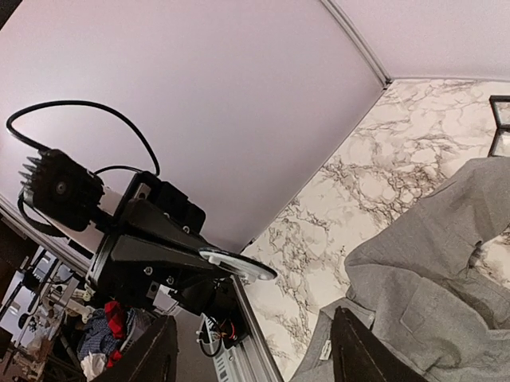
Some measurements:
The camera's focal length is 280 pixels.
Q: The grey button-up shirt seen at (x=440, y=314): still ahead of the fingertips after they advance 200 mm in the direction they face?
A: no
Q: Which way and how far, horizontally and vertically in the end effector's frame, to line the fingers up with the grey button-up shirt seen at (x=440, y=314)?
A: 231 mm right, then 160 mm down
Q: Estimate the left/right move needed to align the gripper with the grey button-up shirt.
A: 231 mm right
